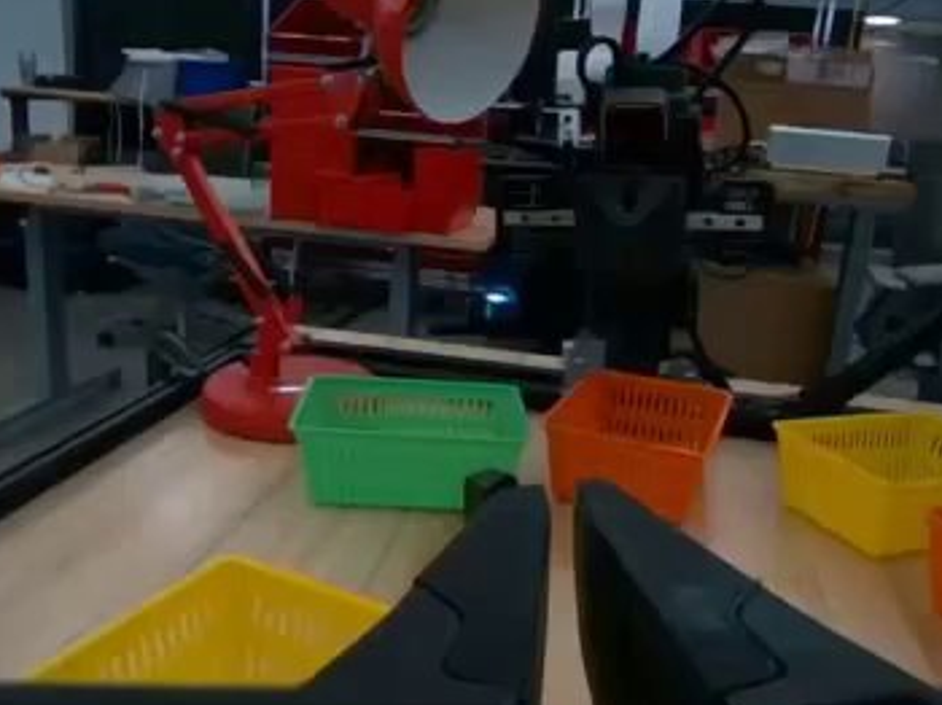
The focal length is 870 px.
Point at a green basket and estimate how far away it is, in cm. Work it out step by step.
Pixel: (394, 434)
Endpoints: (296, 439), (519, 448)
Apparent size = sqrt((519 - 296)^2 + (448 - 439)^2) = 223 px
Actual size: about 14.1 cm
Depth = focal length * actual size / apparent size = 870 * 14.1 / 223 = 55.0 cm
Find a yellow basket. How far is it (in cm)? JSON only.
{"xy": [937, 458], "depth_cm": 65.5}
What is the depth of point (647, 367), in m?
0.76
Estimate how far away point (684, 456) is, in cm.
55.2
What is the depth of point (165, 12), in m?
4.20
